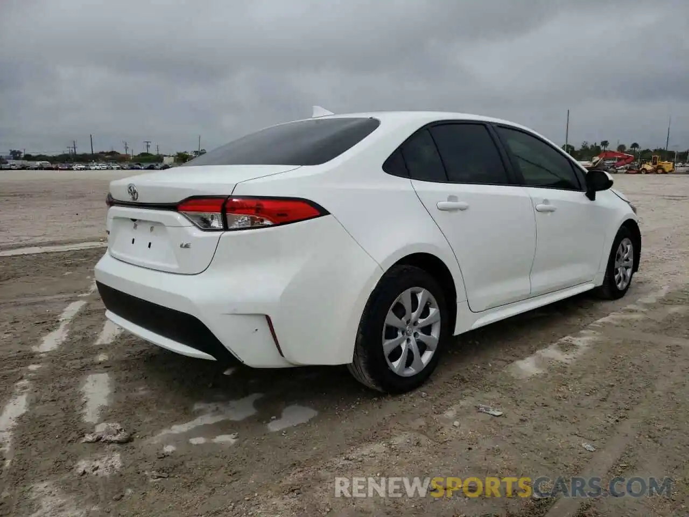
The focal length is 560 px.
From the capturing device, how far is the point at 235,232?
252 cm

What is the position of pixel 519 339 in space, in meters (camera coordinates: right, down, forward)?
(1.28, 0.59, 4.10)

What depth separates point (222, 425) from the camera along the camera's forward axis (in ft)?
9.22

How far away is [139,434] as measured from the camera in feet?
8.88

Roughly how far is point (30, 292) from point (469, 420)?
4.39 metres

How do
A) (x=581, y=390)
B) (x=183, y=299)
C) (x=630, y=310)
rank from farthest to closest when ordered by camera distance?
(x=630, y=310), (x=581, y=390), (x=183, y=299)

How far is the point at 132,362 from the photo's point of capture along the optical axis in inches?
143

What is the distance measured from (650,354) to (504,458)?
1.85 metres

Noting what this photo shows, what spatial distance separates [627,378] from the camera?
3.37 metres

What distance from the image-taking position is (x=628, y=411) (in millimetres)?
2932

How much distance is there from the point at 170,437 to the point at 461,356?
196 cm

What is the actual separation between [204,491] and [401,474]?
813 millimetres

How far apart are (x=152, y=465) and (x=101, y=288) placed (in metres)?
1.20

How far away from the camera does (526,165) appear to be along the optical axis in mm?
3996

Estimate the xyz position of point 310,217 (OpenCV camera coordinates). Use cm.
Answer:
(-16, -19, 259)

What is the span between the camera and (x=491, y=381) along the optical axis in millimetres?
3344

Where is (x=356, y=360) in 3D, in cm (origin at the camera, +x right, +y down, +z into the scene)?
(6, 53, 290)

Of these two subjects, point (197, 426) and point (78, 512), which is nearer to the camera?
point (78, 512)

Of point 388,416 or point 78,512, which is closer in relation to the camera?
point 78,512

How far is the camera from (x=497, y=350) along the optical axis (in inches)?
152

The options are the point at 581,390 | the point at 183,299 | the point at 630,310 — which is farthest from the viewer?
the point at 630,310

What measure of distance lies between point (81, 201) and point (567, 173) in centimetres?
1436
